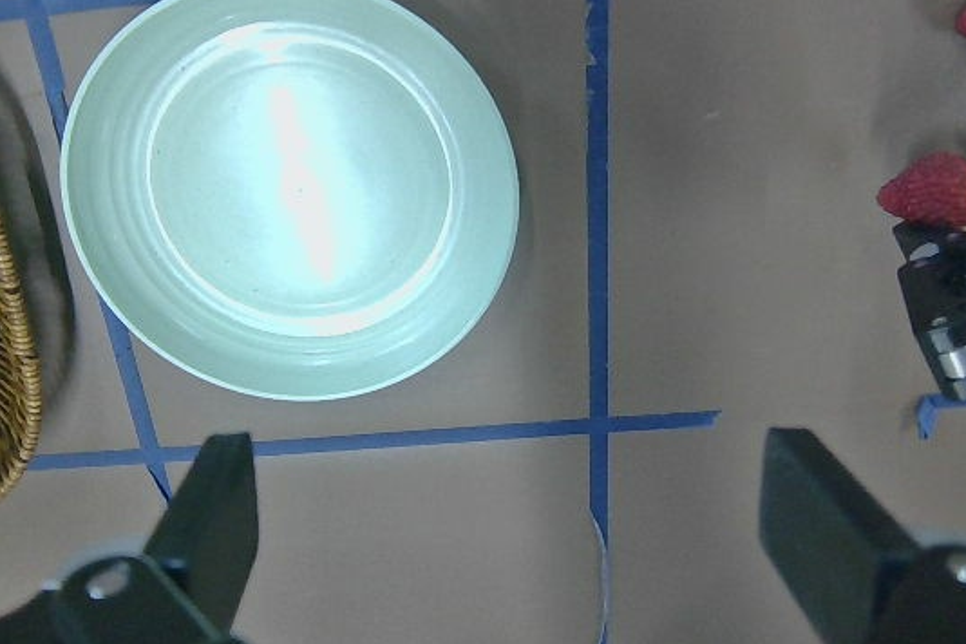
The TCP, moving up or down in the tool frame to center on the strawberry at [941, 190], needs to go 2.5 centimeters up.
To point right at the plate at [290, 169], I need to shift 8.6 centimeters left and 2.6 centimeters up.
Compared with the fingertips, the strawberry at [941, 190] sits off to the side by 16.8 centimeters right.
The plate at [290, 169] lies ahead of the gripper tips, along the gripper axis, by 22.5 centimeters.
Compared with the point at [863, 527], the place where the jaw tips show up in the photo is higher.
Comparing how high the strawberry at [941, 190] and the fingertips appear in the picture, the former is higher.
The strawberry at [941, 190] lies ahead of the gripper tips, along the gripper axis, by 16.6 centimeters.
